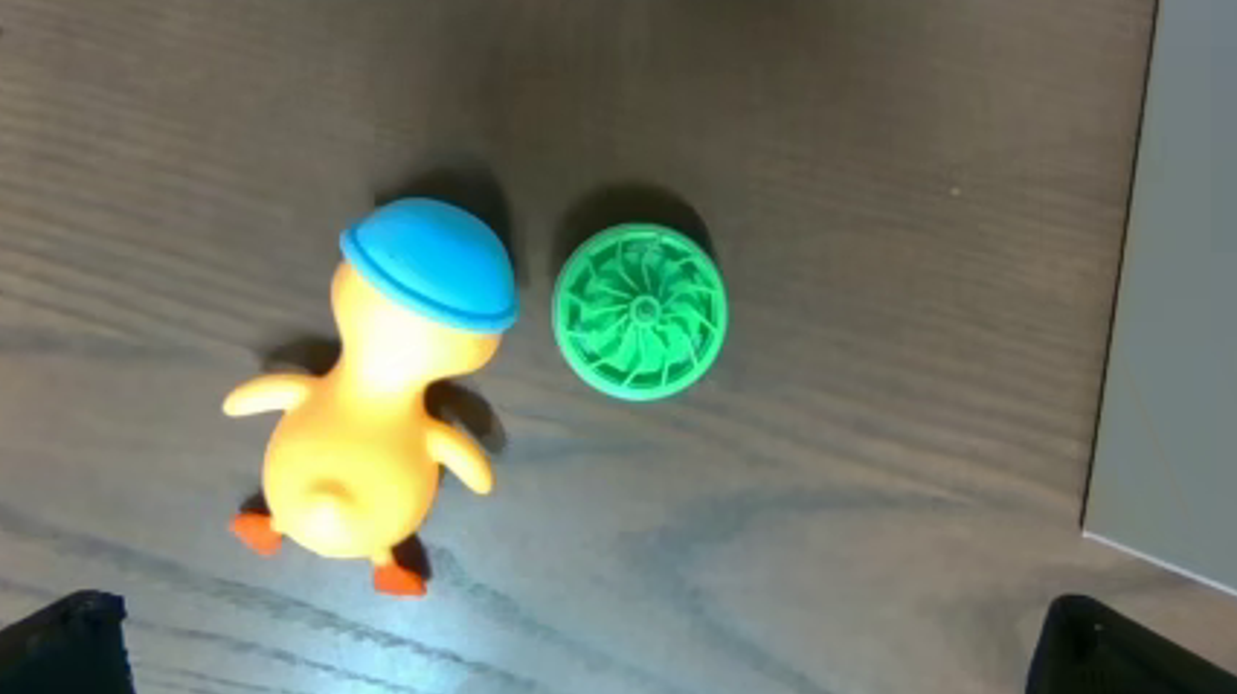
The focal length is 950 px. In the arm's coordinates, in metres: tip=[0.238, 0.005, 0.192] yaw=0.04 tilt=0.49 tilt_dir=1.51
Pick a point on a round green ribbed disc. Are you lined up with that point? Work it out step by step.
Round green ribbed disc: pixel (640, 312)
Where the gripper would land: (530, 440)
Error right in the image ~ 0.031 m
Error up in the image ~ 0.040 m
Image right, in the arm's axes = (cos(yaw), sin(yaw)) = (cos(0.04), sin(0.04)) = (0.999, 0.040)
Image up, in the arm's axes = (-sin(yaw), cos(yaw)) = (-0.040, 0.999)
Move = error right * image right + error up * image up = 0.031 * (0.999, 0.040) + 0.040 * (-0.040, 0.999) = (0.029, 0.041) m
Target = tip + move = (0.238, 0.005) + (0.029, 0.041) = (0.267, 0.046) m
Length of the move = sqrt(0.029**2 + 0.041**2) = 0.050 m
Lined up (within 0.02 m)? 0.050 >= 0.02, so no
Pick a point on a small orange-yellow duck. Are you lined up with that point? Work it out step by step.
Small orange-yellow duck: pixel (364, 434)
Where the gripper would land: (530, 440)
Error right in the image ~ -0.046 m
Error up in the image ~ 0.006 m
Image right, in the arm's axes = (cos(yaw), sin(yaw)) = (cos(0.04), sin(0.04)) = (0.999, 0.040)
Image up, in the arm's axes = (-sin(yaw), cos(yaw)) = (-0.040, 0.999)
Move = error right * image right + error up * image up = -0.046 * (0.999, 0.040) + 0.006 * (-0.040, 0.999) = (-0.046, 0.004) m
Target = tip + move = (0.238, 0.005) + (-0.046, 0.004) = (0.192, 0.009) m
Length of the move = sqrt((-0.046)**2 + 0.004**2) = 0.046 m
Lined up (within 0.02 m)? 0.046 >= 0.02, so no
